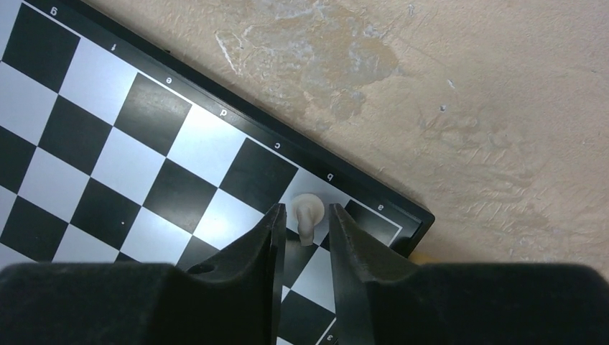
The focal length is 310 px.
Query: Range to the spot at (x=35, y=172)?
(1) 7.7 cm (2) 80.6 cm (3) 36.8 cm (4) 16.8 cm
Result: (4)
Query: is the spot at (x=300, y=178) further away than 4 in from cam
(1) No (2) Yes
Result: (2)
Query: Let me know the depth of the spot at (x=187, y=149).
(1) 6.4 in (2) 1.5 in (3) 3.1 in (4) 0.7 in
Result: (1)
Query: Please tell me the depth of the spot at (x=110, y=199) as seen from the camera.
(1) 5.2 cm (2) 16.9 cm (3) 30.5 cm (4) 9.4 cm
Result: (2)
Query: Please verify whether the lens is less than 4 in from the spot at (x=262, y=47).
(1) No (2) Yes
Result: (1)
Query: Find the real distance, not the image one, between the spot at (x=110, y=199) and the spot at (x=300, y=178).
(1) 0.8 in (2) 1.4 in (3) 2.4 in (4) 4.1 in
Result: (4)
